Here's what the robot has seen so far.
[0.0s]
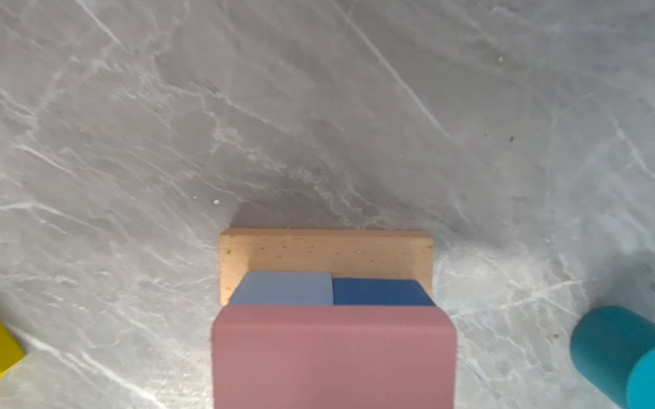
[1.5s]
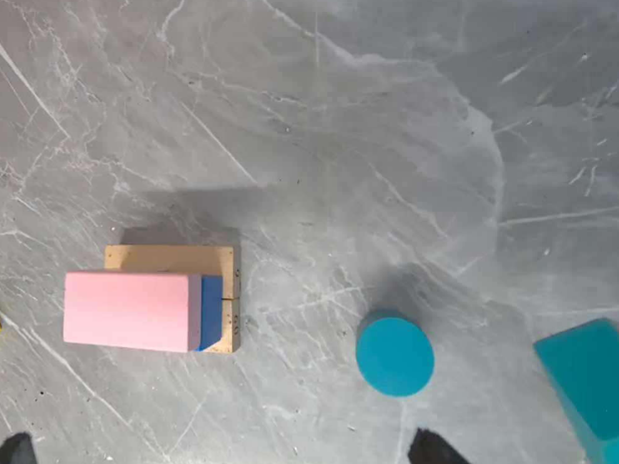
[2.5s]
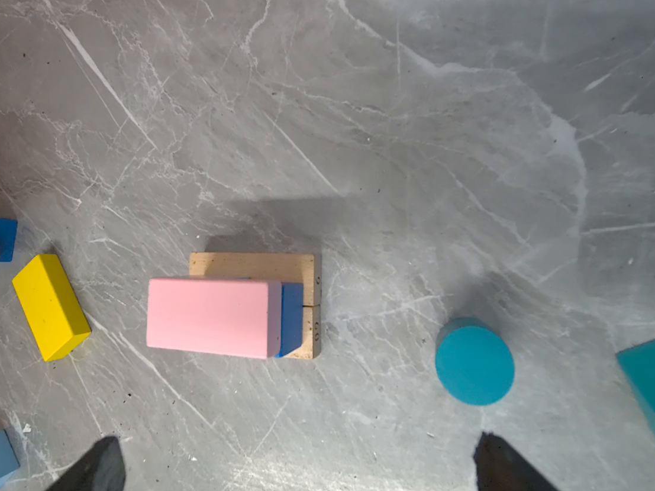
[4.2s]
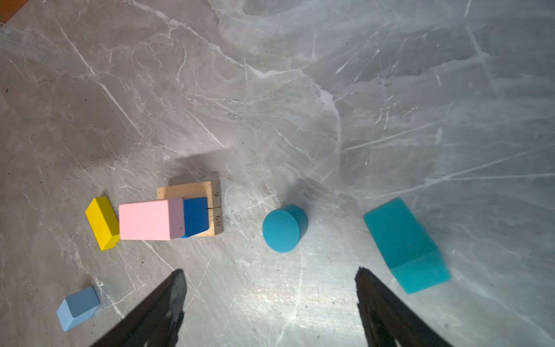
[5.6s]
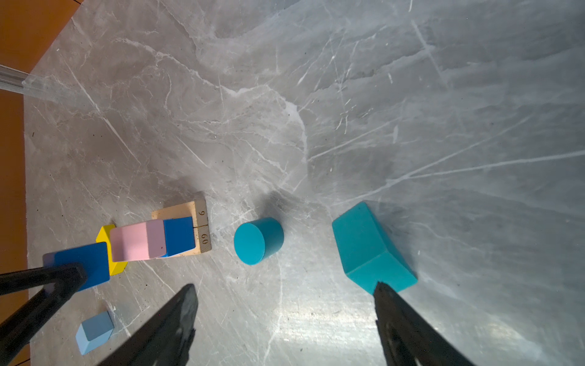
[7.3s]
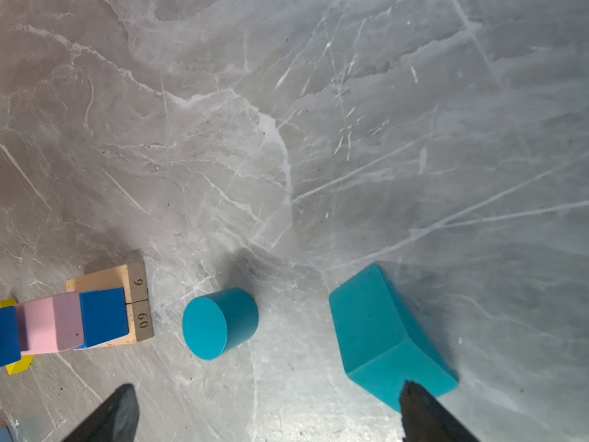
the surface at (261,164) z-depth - 175 mm
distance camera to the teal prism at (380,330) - 124 mm
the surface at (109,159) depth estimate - 230 mm
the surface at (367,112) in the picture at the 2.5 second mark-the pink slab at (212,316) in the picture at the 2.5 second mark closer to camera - the pink slab at (212,316) in the picture at the 2.5 second mark
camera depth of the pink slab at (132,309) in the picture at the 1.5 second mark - 166 mm
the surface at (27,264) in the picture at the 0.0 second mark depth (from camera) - 155 mm
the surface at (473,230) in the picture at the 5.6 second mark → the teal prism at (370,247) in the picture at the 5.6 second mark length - 61 mm
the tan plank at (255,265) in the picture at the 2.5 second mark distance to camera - 213 mm
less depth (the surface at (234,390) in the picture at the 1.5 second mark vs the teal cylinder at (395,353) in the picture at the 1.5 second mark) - the teal cylinder at (395,353) in the picture at the 1.5 second mark
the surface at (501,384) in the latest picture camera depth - 128 mm
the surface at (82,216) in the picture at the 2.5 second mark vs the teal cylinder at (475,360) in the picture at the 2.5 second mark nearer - the teal cylinder at (475,360) in the picture at the 2.5 second mark
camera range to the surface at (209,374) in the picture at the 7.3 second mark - 185 mm
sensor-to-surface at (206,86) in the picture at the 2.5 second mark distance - 243 mm
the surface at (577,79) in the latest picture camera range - 123 mm
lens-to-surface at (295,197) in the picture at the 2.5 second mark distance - 224 mm
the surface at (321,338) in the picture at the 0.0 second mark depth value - 97 mm
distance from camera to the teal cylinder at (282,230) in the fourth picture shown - 144 mm
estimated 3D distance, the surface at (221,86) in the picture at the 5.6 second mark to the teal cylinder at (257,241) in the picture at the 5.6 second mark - 154 mm
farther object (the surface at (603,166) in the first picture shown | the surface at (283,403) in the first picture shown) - the surface at (603,166) in the first picture shown
